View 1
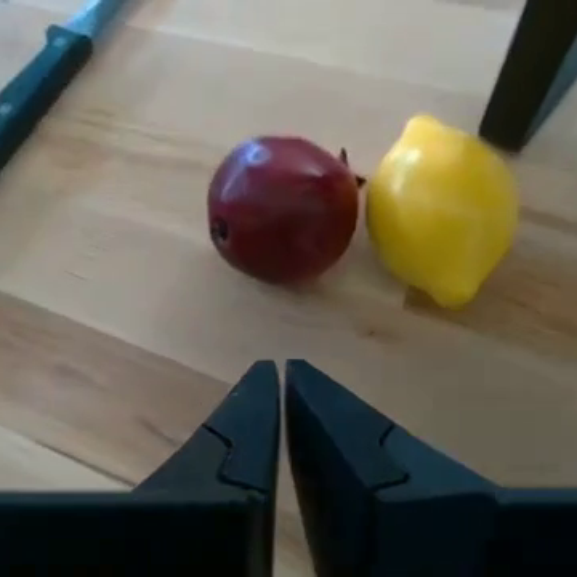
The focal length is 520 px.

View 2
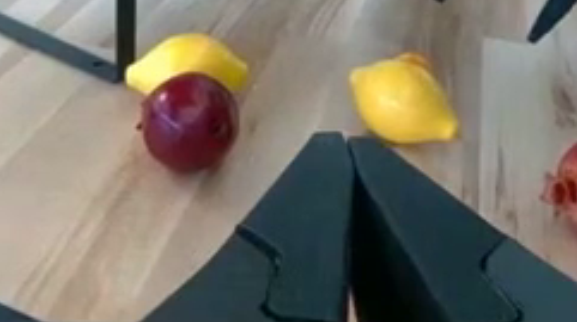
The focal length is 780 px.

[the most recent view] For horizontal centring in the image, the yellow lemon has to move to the left.
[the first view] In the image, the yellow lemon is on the right.
